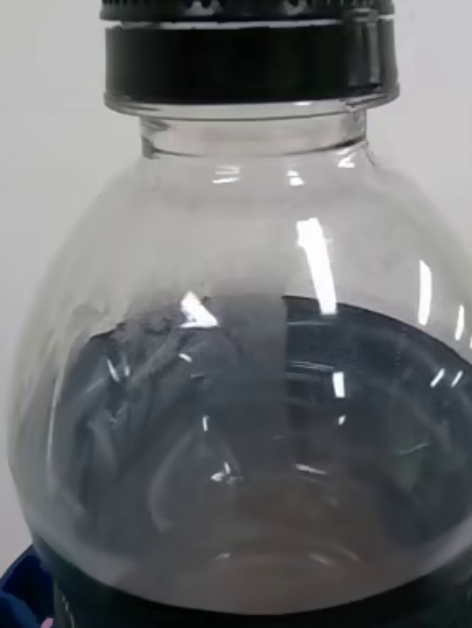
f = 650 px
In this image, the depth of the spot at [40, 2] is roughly 28.6 cm.
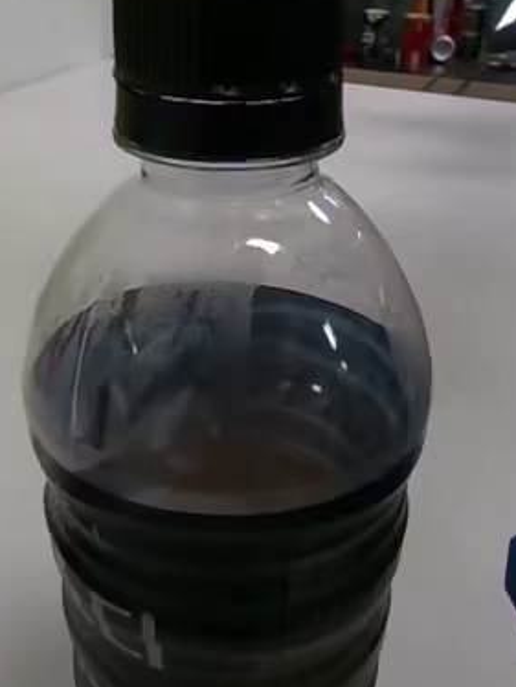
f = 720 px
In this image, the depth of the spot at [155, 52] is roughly 8.8 cm.
